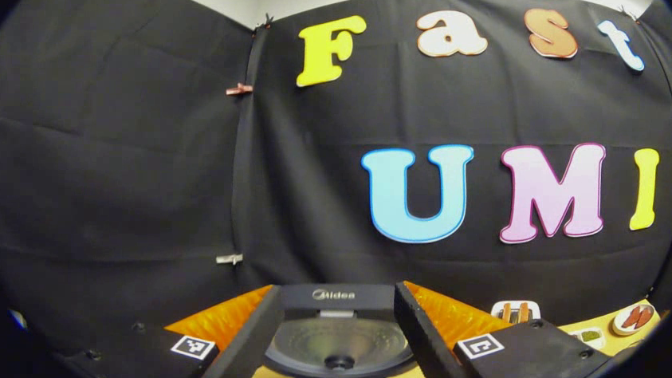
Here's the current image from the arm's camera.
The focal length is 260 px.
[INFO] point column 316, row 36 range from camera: 0.84 m
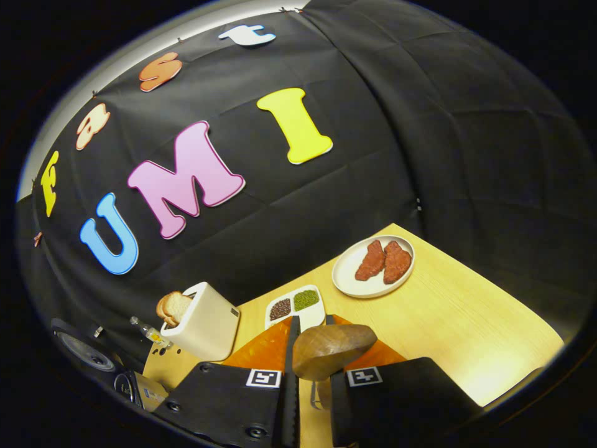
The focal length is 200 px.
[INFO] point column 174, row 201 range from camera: 0.54 m
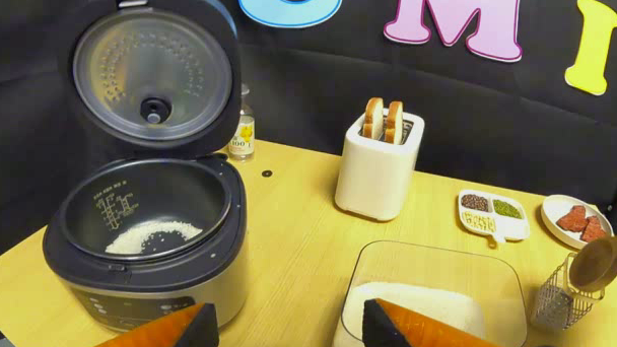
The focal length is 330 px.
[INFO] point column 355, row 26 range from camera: 0.67 m
